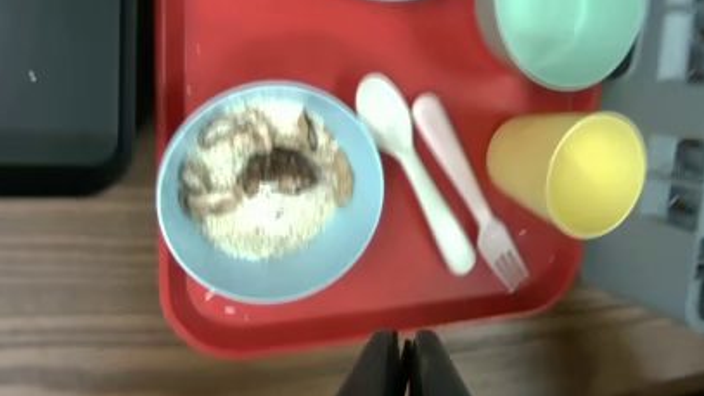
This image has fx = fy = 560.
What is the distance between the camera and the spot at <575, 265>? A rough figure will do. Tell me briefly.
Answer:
Roughly 42 centimeters from the viewpoint.
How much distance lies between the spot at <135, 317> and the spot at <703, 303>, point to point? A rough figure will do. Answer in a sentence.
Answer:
That's roughly 37 centimeters.
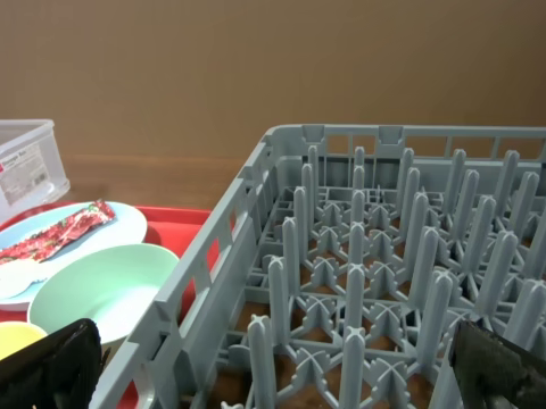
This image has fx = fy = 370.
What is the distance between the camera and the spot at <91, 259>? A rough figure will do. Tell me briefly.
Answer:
Roughly 34 centimeters from the viewpoint.
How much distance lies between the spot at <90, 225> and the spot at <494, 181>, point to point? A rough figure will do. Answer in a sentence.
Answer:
That's roughly 48 centimeters.
